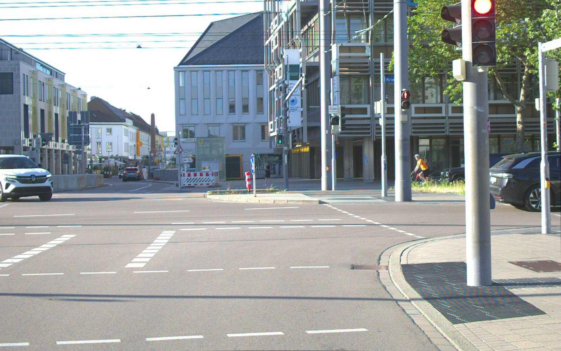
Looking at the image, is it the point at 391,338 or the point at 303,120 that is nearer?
the point at 391,338

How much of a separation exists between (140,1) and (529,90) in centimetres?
3922

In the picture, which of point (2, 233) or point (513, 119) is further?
point (513, 119)

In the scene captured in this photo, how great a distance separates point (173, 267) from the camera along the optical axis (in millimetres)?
13660

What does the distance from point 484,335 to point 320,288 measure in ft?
10.9

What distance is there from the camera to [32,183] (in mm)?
33296

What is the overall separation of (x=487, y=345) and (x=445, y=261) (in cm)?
617

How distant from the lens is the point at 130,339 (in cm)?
837

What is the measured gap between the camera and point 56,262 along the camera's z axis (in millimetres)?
14470

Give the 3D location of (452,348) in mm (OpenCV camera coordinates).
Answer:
(1401, 1408, 8058)

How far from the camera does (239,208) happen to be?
2707 centimetres

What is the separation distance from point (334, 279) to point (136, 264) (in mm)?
3137

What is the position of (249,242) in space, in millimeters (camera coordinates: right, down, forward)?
(-522, 1244, 17904)

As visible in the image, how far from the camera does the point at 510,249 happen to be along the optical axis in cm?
1559

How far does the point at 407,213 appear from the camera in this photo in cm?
2470

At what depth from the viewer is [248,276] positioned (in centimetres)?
1260

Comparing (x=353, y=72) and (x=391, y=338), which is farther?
(x=353, y=72)

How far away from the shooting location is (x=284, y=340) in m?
8.31

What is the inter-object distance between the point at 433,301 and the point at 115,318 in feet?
11.1

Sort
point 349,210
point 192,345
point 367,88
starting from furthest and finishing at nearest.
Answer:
point 367,88, point 349,210, point 192,345

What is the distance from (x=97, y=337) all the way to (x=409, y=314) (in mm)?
3022

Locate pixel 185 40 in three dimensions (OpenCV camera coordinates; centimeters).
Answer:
(-343, -480, 3688)

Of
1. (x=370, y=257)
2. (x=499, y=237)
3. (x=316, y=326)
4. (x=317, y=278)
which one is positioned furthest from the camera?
(x=499, y=237)
